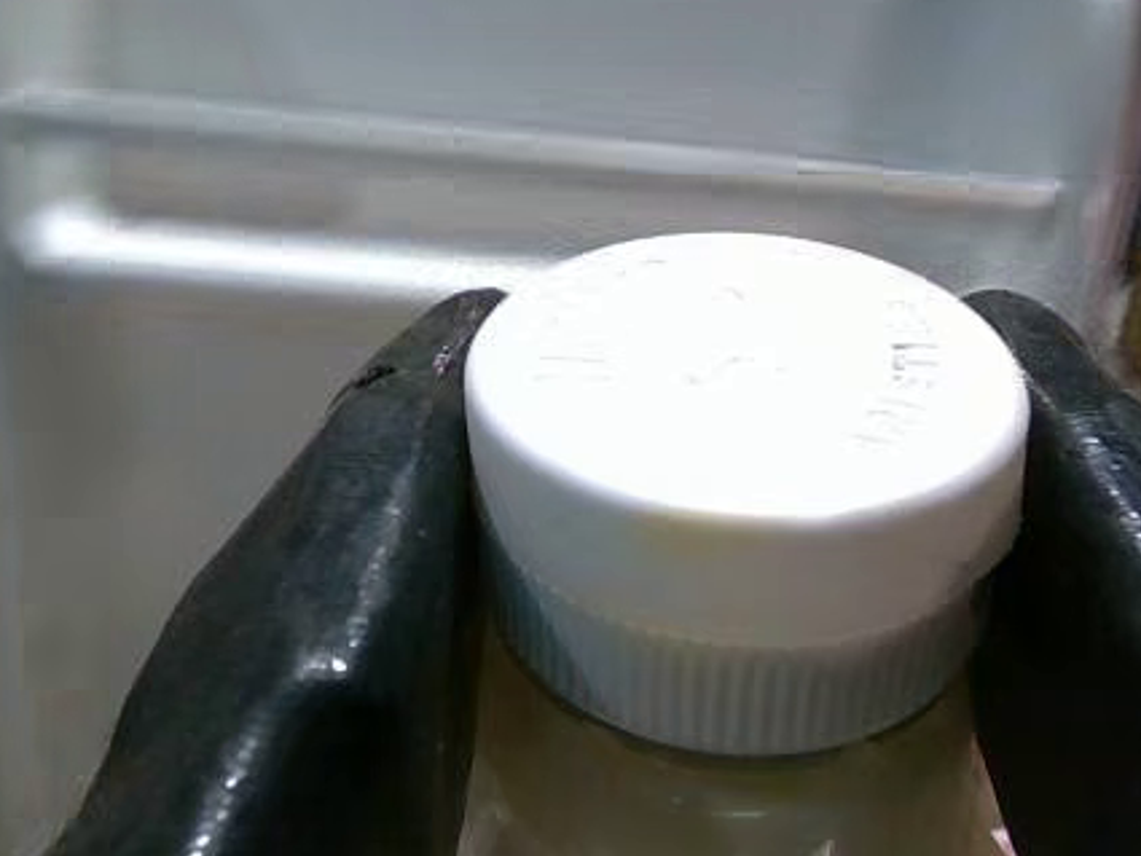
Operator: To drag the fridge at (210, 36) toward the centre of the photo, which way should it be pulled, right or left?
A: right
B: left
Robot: A
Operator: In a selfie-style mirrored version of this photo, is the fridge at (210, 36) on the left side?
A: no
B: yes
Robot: A
